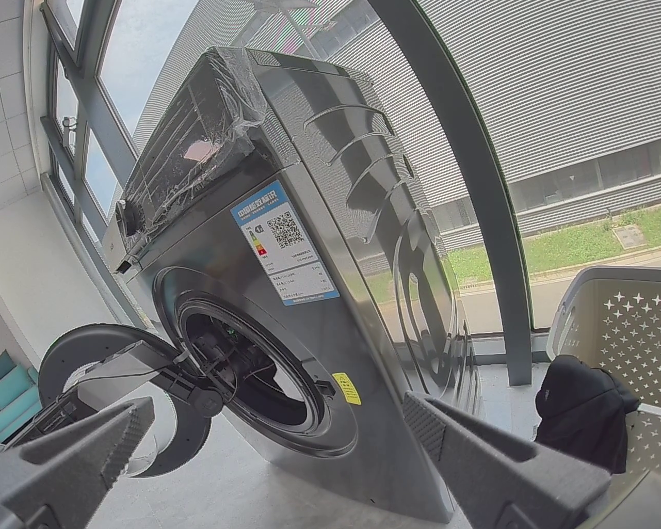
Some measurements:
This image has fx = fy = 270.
**From this vantage point, how far off is pixel (254,492)? No need to be exact.**
The depth is 65 centimeters.

**Give the depth of pixel (84,159) relative to the camera. No need to be exact.**
It's 183 centimeters away.

**For pixel (410,262) and pixel (467,390), whose distance to the camera is larger?**
Pixel (467,390) is the more distant one.

**Estimate the distance from the camera to pixel (77,132). No need to be exact.**
Close to 154 centimeters.

**I'd like the distance from the camera to pixel (248,331). No need to be exact.**
Somewhere near 34 centimeters.

